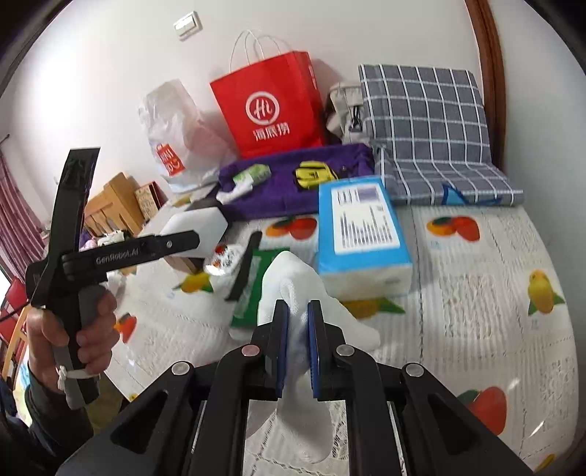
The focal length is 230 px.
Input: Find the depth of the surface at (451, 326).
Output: 17.6 cm.
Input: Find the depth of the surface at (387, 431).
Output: 4.0 cm.
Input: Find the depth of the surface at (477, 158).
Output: 32.2 cm.
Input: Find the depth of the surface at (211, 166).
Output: 54.9 cm.
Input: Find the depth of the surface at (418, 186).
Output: 30.0 cm.
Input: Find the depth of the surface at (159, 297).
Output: 32.1 cm.
